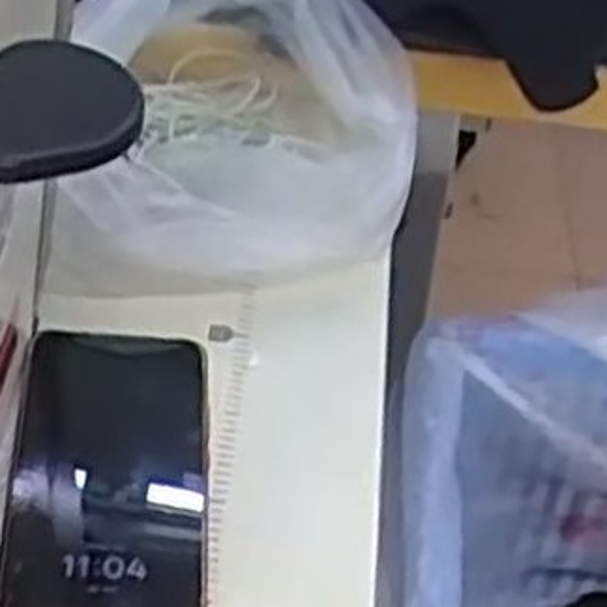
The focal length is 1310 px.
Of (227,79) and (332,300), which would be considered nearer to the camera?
(332,300)

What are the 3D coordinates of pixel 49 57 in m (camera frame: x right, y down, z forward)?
(-0.069, -0.066, 0.366)

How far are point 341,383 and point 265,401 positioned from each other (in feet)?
0.146

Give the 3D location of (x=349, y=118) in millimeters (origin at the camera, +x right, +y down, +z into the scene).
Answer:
(23, -93, 680)

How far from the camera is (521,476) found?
0.939m

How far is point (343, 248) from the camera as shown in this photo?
2.054 ft

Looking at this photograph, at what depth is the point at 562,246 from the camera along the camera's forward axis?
1.907 meters

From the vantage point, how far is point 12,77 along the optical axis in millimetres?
356

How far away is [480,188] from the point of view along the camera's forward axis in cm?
181.4

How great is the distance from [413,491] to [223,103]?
0.763ft

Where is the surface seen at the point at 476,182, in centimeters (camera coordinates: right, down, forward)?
(23.4, -16.1, 179.8)

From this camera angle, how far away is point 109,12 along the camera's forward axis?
1.990ft

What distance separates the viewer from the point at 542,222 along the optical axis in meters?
1.875

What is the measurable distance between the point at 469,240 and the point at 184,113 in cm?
120.3

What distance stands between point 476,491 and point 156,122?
1.311 feet

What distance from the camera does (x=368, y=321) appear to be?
0.626 metres

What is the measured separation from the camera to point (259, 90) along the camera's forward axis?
70.6cm

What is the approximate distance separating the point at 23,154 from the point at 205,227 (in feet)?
0.850

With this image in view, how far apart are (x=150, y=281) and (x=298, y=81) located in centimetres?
15.4
